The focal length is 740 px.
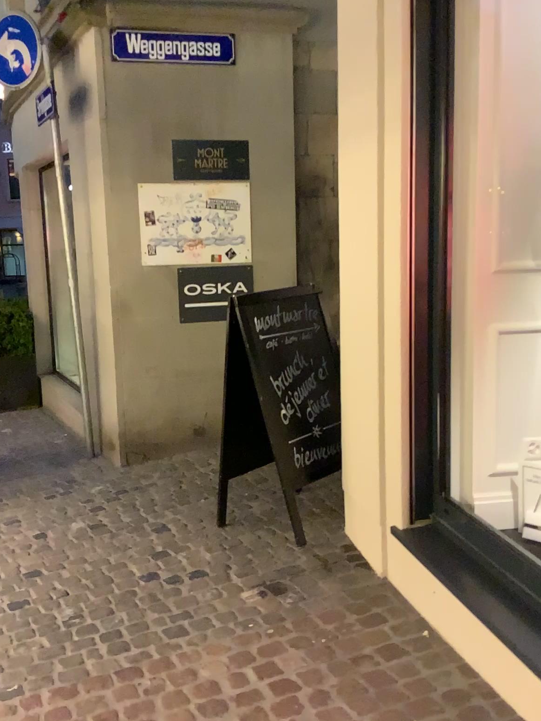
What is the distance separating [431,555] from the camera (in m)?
2.78

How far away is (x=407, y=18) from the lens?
9.01 ft

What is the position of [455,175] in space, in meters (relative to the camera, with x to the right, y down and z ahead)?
(0.70, -0.70, 2.77)

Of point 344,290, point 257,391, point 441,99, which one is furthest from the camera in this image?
point 257,391

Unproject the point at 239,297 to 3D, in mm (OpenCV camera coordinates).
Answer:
(-156, -322, 3735)

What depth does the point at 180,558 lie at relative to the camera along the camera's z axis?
3.51m

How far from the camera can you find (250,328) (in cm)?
364

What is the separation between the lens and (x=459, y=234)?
2.80 m

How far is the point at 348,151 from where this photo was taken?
2938 mm

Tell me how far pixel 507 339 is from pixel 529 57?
105cm

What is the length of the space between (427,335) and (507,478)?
0.63 meters

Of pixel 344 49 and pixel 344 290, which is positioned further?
pixel 344 290

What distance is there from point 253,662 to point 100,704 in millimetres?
526

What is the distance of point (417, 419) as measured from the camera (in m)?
2.97

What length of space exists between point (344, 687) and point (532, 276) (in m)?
1.64

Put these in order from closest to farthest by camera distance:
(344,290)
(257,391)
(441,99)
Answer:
(441,99) → (344,290) → (257,391)

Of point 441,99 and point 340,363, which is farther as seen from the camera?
point 340,363

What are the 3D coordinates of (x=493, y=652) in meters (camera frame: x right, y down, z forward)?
(0.69, 0.90, 2.30)

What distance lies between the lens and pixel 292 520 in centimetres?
355

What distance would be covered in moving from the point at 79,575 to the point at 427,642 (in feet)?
5.31

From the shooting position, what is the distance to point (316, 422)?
3.83m

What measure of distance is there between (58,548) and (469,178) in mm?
2637
